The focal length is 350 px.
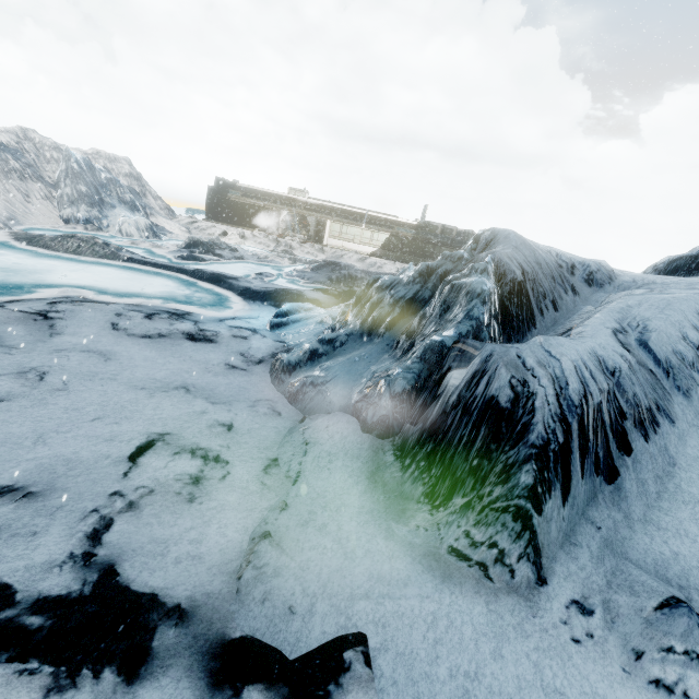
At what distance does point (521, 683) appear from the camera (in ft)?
10.3

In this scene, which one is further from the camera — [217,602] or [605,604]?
[217,602]

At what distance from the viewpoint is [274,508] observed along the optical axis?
555cm

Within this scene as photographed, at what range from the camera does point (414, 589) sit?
4.01 metres

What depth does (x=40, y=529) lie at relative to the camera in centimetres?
435

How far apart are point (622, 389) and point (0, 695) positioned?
738 centimetres

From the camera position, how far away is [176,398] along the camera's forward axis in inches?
313

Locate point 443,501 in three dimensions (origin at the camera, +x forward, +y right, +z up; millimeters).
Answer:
(4973, 1344, -2168)

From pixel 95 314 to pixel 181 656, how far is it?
11.1 meters

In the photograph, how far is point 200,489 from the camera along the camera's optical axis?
5555 millimetres

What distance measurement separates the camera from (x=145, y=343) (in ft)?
33.6

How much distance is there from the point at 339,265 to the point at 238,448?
21.0 metres

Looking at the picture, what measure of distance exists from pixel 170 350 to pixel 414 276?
731cm

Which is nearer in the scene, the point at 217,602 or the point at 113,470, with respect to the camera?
the point at 217,602

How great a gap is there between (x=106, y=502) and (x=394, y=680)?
430 cm

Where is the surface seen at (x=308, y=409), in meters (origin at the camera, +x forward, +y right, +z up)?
(8.39, -0.98, -1.43)

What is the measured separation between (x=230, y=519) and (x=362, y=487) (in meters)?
2.12

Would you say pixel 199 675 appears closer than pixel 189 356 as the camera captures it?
Yes

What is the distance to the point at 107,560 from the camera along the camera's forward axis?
13.8 ft

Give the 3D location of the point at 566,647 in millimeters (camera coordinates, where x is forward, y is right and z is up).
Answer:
(3307, 2051, -2816)

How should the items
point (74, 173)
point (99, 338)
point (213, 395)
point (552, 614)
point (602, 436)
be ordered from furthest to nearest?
1. point (74, 173)
2. point (99, 338)
3. point (213, 395)
4. point (602, 436)
5. point (552, 614)

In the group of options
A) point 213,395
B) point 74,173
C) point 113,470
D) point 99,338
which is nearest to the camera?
point 113,470

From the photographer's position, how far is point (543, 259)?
32.5 feet
